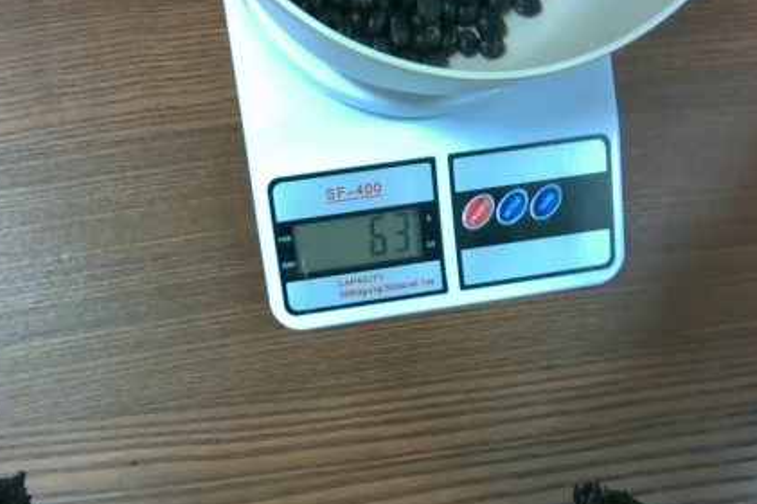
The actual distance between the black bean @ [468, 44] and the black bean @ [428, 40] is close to 1.6 centimetres.
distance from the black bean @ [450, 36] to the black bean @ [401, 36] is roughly 1.9 centimetres
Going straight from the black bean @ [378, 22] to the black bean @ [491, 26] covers 4.3 centimetres.
